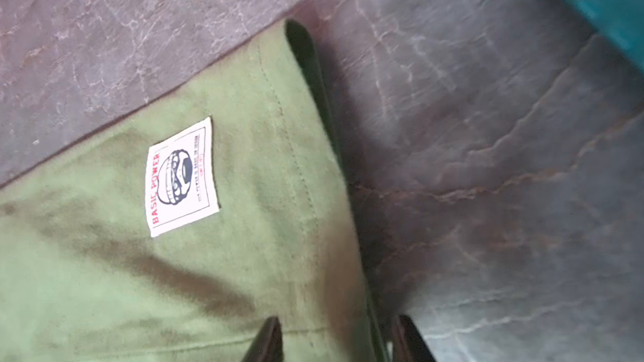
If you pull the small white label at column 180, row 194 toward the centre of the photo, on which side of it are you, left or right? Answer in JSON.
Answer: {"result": "right"}
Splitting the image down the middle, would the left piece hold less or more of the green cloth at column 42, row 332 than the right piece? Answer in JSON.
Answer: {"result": "more"}
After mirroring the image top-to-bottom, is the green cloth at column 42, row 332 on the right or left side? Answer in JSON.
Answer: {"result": "left"}
